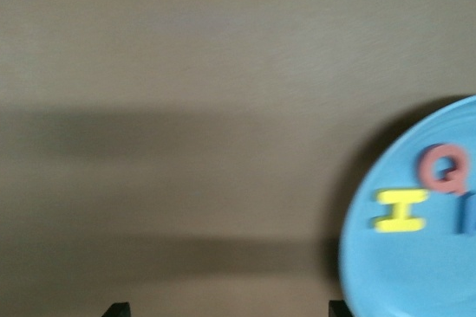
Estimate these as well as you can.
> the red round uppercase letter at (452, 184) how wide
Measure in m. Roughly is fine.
0.03
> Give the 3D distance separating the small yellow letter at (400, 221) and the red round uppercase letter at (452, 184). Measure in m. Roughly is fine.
0.04
